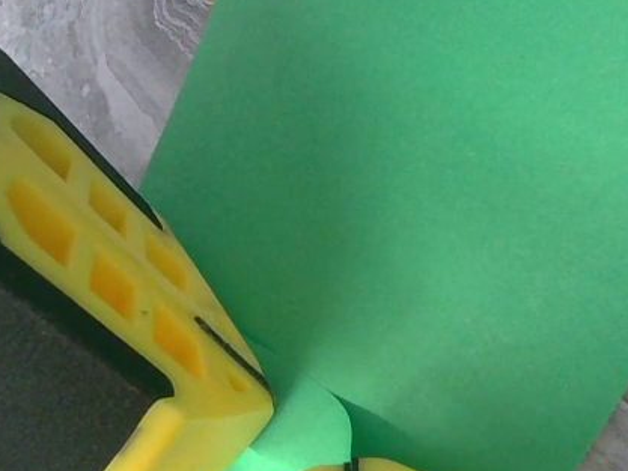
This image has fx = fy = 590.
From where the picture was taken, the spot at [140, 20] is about thirteen centimetres away.
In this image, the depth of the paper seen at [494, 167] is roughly nine centimetres.
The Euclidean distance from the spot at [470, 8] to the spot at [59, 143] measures six centimetres.
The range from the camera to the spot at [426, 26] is nine centimetres.
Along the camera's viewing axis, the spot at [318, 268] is ten centimetres out.
